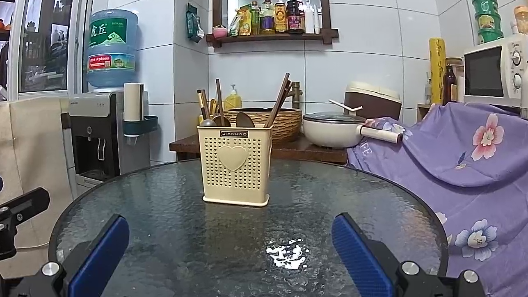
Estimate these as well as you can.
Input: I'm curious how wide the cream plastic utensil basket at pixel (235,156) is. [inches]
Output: Something like 5.3 in.
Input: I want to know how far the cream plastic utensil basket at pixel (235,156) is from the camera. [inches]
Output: About 18.9 in from the camera.
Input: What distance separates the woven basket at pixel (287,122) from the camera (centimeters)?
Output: The woven basket at pixel (287,122) sits about 107.6 cm away.
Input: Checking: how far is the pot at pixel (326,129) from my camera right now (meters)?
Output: 0.949 m, roughly.
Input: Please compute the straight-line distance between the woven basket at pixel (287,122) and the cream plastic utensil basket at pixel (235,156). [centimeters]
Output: My estimate is 65.4 cm.
